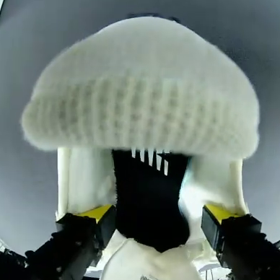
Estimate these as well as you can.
Operator: What's the distance to the spot at (55, 198) from the camera position?
Robot: 18.3cm
Operator: Compared with the spot at (273, 98), is the spot at (268, 211) farther from the camera?
Robot: yes
Operator: i need the depth for the spot at (268, 56)
Robot: 10.2cm
